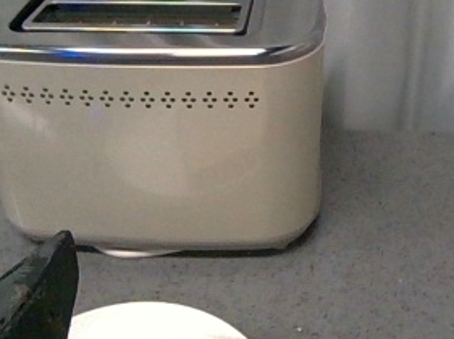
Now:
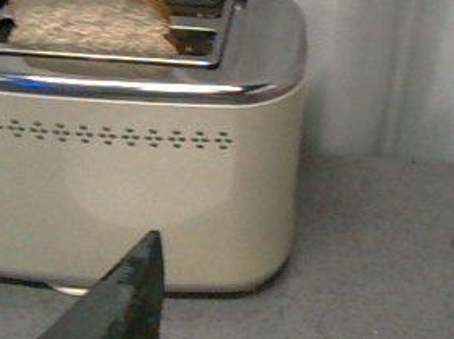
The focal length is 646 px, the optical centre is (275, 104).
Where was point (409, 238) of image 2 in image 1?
[430, 199]
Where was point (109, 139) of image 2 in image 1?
[148, 103]
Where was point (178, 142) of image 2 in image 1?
[211, 103]
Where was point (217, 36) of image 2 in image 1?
[242, 9]
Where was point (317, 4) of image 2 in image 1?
out of view
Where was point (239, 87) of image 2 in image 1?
[264, 49]
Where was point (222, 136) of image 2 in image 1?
[250, 95]
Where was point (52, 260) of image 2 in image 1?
[100, 223]
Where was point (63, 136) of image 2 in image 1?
[108, 102]
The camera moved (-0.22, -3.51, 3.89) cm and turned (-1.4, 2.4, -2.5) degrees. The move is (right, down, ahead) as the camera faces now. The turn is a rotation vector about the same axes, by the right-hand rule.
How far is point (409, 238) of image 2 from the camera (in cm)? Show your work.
Same point in image 1: (430, 199)
Lens distortion: small
Without the rotation = (430, 199) rotated by (1.4, -2.4, 2.5) degrees = (397, 188)
Shift in y = 188 - 238 = -50 px
Pixels from centre = 188 - 104 = 84 px
Depth = (focal length * move down - pixels from centre * move ahead) / shift = (646 * (-3.51) - 84 * 3.89) / (-50) = (-2267.46 - 326.76) / (-50) = -2594.22 / (-50) = 51.9 cm
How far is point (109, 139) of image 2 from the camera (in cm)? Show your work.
Same point in image 1: (148, 103)
Lens distortion: small
Without the rotation = (148, 103) rotated by (1.4, -2.4, 2.5) degrees = (120, 81)
Shift in y = 81 - 139 = -58 px
Pixels from centre = 81 - 104 = -23 px
Depth = (focal length * move down - pixels from centre * move ahead) / shift = (646 * (-3.51) - (-23) * 3.89) / (-58) = (-2267.46 - (-89.47)) / (-58) = -2177.99 / (-58) = 37.6 cm
